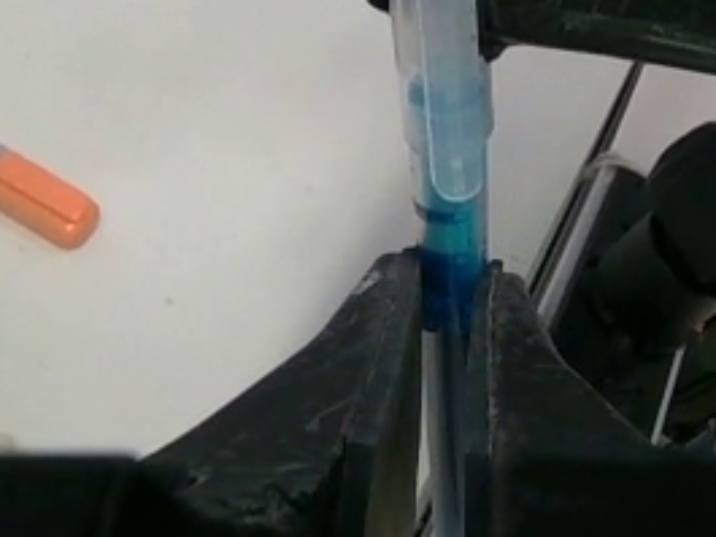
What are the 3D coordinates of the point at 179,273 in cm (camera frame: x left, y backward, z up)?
(7.6, -47.5, -0.1)

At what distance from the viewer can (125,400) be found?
436 mm

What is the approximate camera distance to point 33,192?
44.7 centimetres

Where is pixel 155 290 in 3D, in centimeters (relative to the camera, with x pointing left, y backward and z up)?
(8.4, -46.6, -0.8)

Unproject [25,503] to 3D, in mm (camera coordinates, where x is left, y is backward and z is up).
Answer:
(10, -36, -7)

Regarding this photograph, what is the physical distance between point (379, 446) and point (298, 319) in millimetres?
406

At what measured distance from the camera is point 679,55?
140 millimetres

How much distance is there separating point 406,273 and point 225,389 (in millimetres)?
329

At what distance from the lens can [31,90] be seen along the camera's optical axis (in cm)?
49.1

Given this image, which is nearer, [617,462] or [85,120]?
[617,462]

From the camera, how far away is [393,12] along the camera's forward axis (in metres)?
0.120

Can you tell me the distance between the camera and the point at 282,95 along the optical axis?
21.88 inches

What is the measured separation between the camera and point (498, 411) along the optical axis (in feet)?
0.302

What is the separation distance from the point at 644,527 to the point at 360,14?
1.986 ft

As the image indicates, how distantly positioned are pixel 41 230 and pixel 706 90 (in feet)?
1.607

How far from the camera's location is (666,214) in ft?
1.603

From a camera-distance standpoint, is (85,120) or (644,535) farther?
(85,120)

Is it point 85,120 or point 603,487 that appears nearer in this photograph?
point 603,487

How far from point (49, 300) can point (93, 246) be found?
0.032 meters

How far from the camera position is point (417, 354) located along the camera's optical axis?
4.58 inches

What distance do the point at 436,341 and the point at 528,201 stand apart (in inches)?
18.52
